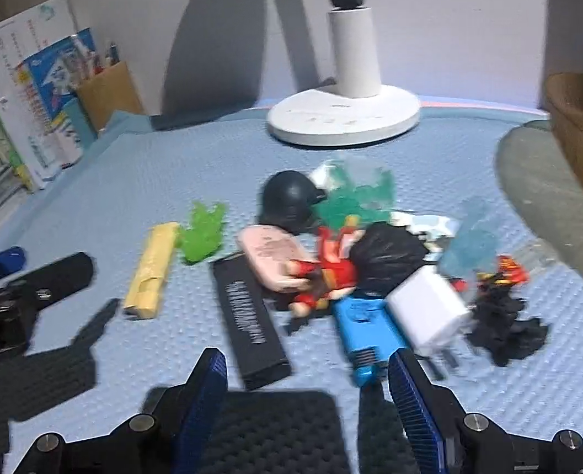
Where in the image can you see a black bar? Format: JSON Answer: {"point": [252, 321]}
